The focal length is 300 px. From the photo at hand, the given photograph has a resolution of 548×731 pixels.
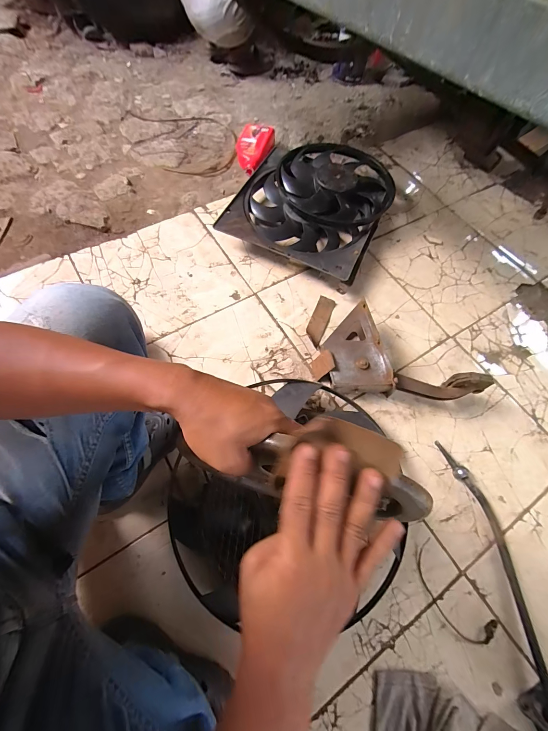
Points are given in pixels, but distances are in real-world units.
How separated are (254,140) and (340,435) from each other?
110.7cm

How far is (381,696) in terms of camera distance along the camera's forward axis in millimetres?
516

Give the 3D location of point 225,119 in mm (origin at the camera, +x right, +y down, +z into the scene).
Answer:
(-178, -905, 1106)

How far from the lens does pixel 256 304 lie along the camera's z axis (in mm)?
848

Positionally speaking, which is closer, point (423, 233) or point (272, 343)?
point (272, 343)

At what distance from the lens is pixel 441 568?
1.987 ft

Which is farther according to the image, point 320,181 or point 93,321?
point 320,181

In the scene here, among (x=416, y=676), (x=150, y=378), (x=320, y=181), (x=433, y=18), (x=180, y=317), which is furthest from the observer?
(x=320, y=181)

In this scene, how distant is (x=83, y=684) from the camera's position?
11.14 inches

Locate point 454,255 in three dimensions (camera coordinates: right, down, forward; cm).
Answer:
(56.4, -34.4, 93.8)

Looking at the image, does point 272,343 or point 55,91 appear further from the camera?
point 55,91

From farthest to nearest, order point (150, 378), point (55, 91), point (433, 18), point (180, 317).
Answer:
point (55, 91), point (180, 317), point (433, 18), point (150, 378)

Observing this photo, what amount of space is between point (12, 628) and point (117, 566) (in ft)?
1.10

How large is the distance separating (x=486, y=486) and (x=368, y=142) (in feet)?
4.06

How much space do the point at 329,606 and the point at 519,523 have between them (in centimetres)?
65.7

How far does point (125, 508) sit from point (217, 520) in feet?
0.68

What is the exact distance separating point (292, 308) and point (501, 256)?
68.4 centimetres

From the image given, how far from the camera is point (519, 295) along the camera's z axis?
88.3cm

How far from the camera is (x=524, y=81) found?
0.38 m

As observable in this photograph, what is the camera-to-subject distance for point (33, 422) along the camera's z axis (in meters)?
0.30

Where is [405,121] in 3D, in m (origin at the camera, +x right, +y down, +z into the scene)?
(0.511, -0.949, 1.168)

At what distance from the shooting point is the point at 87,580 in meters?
0.56

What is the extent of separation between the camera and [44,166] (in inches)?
36.96
